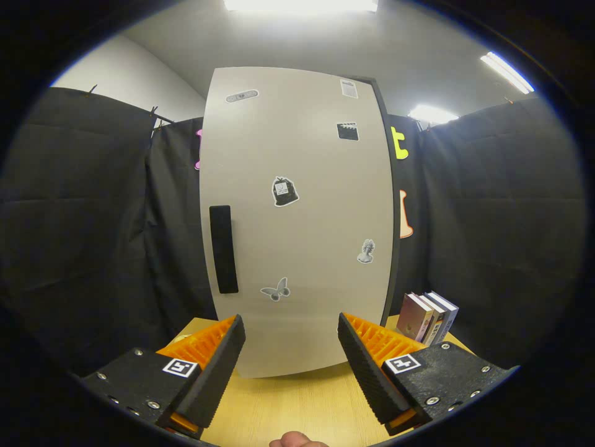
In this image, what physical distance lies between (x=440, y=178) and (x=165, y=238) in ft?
5.051

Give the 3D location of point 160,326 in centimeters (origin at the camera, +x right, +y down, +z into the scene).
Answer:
(-70.2, 59.9, 73.3)

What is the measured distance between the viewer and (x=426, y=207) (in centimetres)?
100.1

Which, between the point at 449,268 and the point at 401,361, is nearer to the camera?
the point at 401,361

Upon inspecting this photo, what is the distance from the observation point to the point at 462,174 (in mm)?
784

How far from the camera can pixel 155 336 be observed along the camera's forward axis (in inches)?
26.33

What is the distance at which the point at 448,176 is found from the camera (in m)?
0.875

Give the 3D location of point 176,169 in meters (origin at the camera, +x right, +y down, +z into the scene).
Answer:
(-0.683, -0.357, 0.970)

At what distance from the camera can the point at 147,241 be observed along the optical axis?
836 mm

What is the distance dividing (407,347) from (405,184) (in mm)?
1140

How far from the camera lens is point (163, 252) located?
2.818 ft

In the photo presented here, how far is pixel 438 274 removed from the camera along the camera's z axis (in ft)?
2.908

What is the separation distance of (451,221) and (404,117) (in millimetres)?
861

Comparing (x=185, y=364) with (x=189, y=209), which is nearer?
(x=185, y=364)

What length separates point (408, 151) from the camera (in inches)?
40.97

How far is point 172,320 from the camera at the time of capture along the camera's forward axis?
80.2 centimetres

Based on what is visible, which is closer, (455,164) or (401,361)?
(401,361)

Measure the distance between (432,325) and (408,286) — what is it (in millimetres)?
601

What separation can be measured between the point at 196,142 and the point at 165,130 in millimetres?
286

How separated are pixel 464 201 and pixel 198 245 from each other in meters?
1.392

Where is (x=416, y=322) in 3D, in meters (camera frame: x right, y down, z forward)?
(0.367, 0.341, 0.473)
